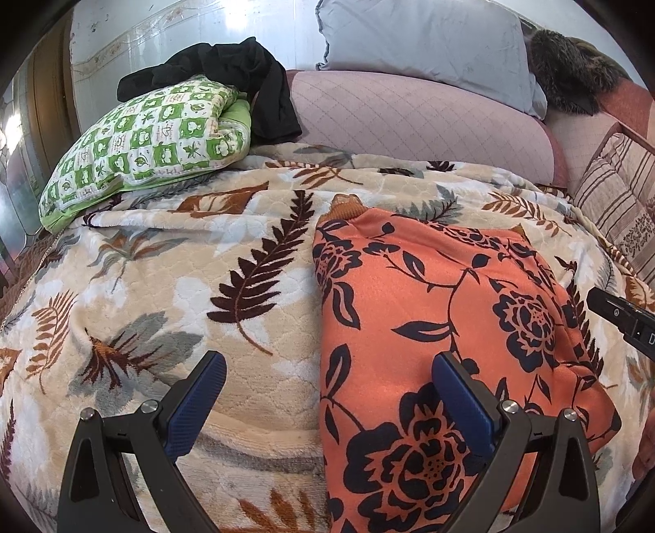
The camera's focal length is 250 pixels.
Range to the pink bolster at pixel x=409, y=119 (centimeters)? Return JSON. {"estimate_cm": 38.2}
How far is point x=485, y=216 from me, looking through this camera (centimeters)? Return JSON. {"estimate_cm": 30.4}
Tell me whether the leaf-print blanket at pixel x=164, y=287 is closer to the camera than point x=437, y=212. Return JSON. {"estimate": true}
between point x=415, y=227 and point x=152, y=208 which is further from camera
Return JSON. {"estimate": "point x=152, y=208"}
Need depth of point x=290, y=470 from the camera. (Unit: centimeters) Return JSON. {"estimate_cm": 12.0}
Give me the range from the camera to point x=189, y=324. (Unit: centimeters) Return JSON. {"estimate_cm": 19.3}
